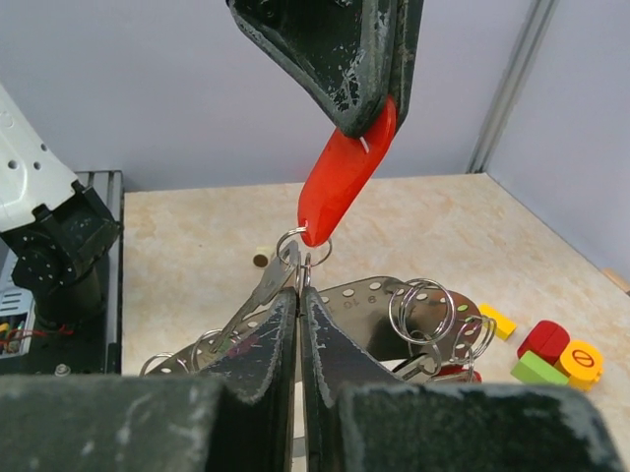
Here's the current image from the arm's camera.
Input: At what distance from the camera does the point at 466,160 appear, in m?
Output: The camera is 0.944 m from the point at 466,160.
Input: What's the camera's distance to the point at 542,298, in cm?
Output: The camera is 60.6 cm from the point at 542,298.
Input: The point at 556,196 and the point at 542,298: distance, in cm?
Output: Straight line: 26.1 cm.
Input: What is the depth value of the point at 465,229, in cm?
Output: 71.9 cm, roughly.
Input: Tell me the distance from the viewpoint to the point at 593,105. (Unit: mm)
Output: Estimated at 698 mm.
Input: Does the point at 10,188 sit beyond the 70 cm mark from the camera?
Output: No.
